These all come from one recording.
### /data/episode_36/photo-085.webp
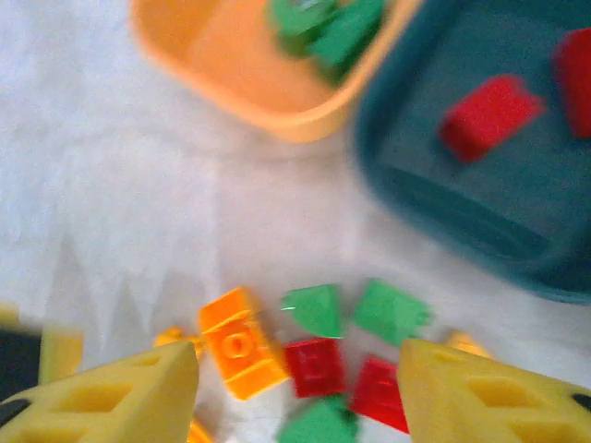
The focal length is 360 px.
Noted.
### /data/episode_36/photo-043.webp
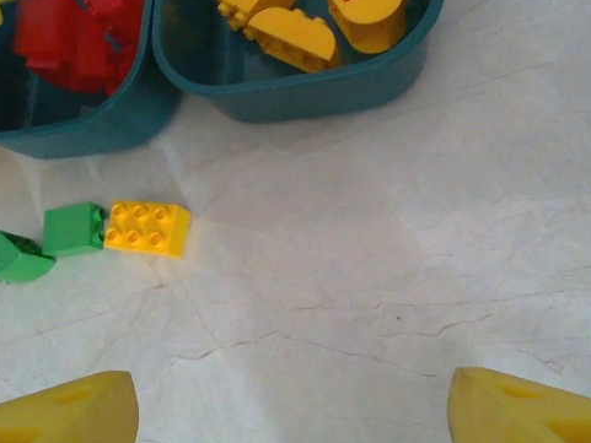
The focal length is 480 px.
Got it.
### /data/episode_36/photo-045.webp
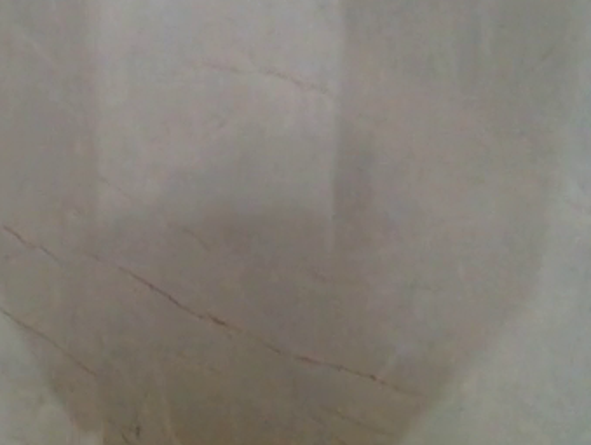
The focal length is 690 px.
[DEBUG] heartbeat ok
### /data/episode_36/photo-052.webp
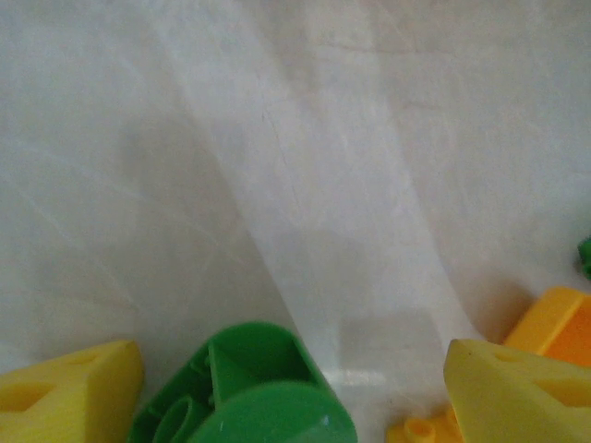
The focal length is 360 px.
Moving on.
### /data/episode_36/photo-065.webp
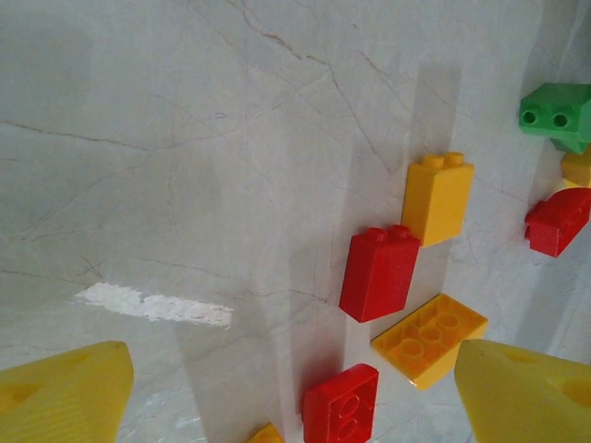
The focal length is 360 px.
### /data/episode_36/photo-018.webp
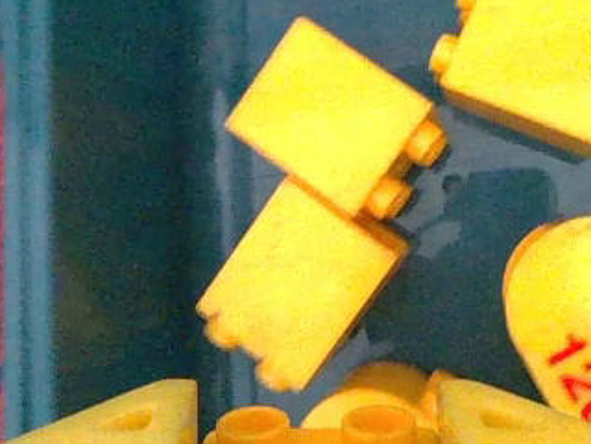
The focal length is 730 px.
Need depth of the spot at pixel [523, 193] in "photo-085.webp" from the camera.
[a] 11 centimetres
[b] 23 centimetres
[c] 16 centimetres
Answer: [b]
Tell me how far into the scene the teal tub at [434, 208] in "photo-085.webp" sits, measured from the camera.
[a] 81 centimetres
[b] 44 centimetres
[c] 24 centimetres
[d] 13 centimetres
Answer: [c]
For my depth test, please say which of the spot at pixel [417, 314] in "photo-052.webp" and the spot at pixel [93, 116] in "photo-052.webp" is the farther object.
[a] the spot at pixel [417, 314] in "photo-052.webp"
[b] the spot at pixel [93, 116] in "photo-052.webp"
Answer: [a]
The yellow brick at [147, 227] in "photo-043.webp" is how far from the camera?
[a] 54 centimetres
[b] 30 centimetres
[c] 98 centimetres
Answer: [b]
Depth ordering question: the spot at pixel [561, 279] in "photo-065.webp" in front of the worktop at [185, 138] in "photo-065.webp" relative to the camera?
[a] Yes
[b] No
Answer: [b]
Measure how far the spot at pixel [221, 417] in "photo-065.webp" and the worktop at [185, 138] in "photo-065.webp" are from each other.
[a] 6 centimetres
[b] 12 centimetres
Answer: [b]
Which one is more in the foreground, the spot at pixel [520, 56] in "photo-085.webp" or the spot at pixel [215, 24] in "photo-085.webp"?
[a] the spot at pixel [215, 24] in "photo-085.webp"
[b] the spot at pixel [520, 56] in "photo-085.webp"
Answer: [b]
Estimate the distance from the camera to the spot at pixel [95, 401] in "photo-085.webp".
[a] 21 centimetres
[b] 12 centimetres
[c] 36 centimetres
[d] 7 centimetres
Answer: [d]
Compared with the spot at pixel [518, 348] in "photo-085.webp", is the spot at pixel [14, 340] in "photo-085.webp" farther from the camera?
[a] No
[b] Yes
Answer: [a]
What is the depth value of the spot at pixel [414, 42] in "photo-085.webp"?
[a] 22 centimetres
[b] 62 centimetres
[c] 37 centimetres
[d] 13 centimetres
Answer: [a]
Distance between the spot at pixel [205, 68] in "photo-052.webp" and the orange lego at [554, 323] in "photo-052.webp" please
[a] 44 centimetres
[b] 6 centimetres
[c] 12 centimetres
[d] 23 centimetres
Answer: [c]
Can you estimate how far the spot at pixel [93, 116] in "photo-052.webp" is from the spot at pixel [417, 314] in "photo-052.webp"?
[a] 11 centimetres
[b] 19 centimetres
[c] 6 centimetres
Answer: [a]
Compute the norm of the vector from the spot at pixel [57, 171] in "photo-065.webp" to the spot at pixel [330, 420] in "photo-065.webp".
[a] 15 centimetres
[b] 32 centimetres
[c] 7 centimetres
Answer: [a]
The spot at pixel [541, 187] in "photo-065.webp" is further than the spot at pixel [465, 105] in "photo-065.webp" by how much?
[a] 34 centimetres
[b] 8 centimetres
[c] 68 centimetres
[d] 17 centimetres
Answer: [b]
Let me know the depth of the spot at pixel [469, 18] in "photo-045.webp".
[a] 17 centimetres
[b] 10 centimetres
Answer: [b]
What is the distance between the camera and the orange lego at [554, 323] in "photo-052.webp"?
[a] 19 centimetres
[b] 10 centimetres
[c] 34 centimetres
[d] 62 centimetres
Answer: [b]
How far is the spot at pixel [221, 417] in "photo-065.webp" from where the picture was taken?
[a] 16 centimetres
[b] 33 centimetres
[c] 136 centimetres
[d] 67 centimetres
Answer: [a]
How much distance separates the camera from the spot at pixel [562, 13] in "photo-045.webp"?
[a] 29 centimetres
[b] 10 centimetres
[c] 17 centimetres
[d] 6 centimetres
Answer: [b]
